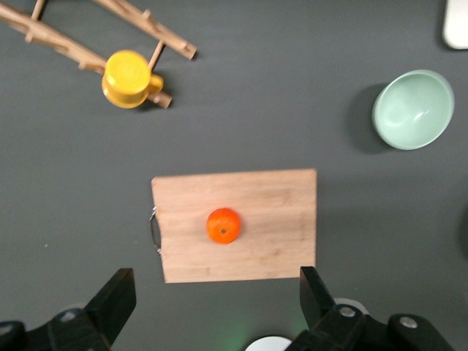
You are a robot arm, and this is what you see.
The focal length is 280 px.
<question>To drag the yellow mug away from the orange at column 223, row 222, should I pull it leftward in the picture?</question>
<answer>Yes</answer>
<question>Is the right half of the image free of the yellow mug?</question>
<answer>Yes</answer>
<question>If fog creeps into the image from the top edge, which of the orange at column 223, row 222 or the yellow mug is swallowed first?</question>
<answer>The yellow mug</answer>
